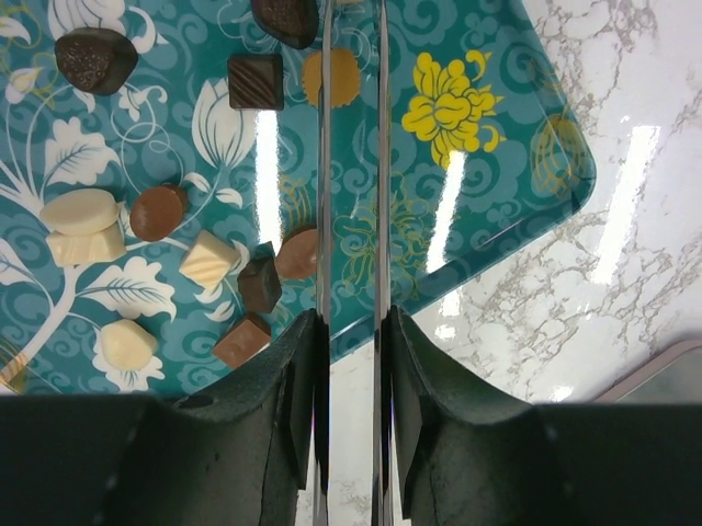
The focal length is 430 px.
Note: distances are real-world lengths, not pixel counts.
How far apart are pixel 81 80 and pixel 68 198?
0.215 ft

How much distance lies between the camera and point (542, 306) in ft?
0.946

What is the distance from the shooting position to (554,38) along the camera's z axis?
0.728 feet

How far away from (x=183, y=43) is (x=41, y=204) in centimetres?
12.5

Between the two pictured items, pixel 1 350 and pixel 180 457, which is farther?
pixel 1 350

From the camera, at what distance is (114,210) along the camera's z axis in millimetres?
232

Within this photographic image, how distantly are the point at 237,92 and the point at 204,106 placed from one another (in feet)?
0.086

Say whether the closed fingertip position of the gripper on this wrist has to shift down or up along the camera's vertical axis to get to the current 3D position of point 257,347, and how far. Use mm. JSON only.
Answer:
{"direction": "down", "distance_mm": 34}

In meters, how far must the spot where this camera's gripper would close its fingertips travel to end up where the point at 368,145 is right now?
0.121

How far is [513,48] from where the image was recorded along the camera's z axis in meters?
0.219

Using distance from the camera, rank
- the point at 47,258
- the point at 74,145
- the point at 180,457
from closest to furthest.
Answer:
the point at 180,457, the point at 74,145, the point at 47,258

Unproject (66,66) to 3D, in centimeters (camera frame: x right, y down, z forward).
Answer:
(-13.7, -9.4, 20.1)

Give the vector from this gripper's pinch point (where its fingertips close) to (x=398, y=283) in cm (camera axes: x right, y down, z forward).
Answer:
(2.8, -0.7, 12.3)

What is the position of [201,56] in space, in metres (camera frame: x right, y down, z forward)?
(-0.079, -0.105, 0.215)

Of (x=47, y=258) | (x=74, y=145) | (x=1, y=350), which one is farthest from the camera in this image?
(x=1, y=350)

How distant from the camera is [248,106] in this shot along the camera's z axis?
0.213m

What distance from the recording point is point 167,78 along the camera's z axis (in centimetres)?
21.9

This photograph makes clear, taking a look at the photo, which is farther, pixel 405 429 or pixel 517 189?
pixel 517 189

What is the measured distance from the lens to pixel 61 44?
0.198 meters

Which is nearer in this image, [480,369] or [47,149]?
[47,149]

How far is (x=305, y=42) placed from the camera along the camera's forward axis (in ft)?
0.682

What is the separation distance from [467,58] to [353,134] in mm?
70

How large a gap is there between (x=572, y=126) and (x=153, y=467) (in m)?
0.247

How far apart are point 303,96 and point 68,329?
213 mm

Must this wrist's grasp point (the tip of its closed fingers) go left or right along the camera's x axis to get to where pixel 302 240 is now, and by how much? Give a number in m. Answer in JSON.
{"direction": "left", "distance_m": 0.029}

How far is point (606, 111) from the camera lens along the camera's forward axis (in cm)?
23.8

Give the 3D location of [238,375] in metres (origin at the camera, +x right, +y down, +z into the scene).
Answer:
(-0.024, 0.023, 0.088)
